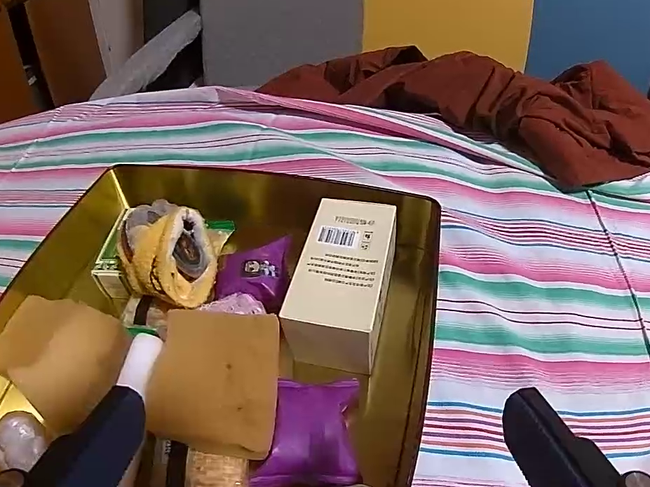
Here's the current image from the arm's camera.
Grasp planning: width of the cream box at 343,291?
About 5.2 cm
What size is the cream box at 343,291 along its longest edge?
About 10.5 cm
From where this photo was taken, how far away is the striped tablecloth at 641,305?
About 27.9 cm
